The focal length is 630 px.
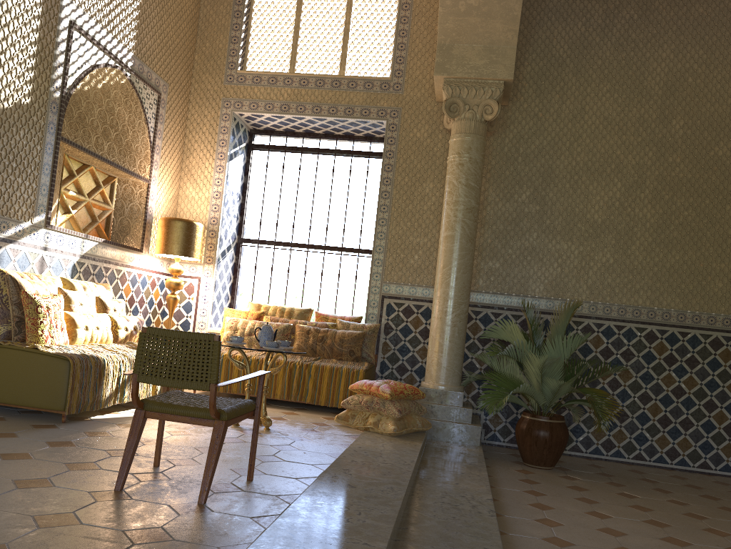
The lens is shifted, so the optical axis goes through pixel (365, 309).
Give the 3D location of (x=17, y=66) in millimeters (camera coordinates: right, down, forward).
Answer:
(-3988, -2789, 7244)

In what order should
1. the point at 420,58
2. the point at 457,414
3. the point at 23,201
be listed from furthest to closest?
the point at 420,58 > the point at 457,414 > the point at 23,201

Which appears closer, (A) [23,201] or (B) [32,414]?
(B) [32,414]

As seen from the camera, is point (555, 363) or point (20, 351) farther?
point (555, 363)

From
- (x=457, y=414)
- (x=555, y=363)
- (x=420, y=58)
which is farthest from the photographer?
(x=420, y=58)

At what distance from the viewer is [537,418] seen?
8.95m

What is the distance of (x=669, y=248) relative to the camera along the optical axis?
33.6 ft

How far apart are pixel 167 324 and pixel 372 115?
5233 millimetres

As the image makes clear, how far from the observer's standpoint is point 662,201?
10.3m

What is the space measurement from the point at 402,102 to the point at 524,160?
2.33 meters

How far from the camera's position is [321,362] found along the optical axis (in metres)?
9.93

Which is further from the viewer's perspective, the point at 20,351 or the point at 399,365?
the point at 399,365

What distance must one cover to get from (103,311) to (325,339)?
335 centimetres

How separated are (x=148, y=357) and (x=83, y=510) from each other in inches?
44.0

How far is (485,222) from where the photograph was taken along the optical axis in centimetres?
1067

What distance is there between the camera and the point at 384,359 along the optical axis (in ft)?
35.5

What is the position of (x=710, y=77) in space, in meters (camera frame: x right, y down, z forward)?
(5.60, -3.76, 10.25)

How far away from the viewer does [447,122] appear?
10.5m

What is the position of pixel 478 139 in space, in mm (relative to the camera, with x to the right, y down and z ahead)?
(1766, -2651, 9865)

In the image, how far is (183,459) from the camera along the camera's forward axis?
5750mm

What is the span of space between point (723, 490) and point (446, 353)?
14.2ft

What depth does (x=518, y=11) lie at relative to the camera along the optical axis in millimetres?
9321

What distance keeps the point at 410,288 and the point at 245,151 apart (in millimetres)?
4343
